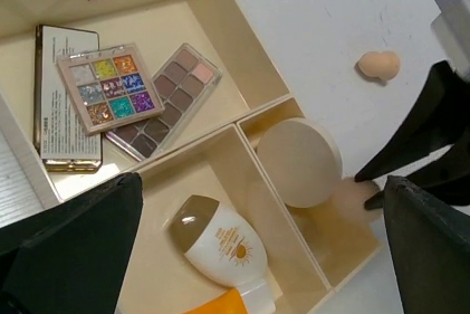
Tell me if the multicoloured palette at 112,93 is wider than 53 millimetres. Yes
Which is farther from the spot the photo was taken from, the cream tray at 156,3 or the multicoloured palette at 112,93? cream tray
